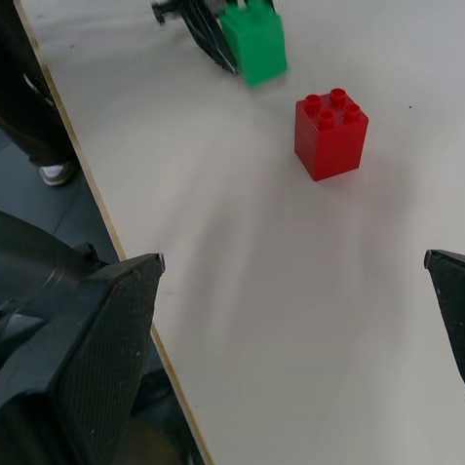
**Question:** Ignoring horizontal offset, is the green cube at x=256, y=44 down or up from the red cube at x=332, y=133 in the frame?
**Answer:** Up

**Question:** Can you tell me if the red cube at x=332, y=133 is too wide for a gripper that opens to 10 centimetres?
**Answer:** Nope

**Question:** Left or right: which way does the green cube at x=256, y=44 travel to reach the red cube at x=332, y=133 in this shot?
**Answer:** Right

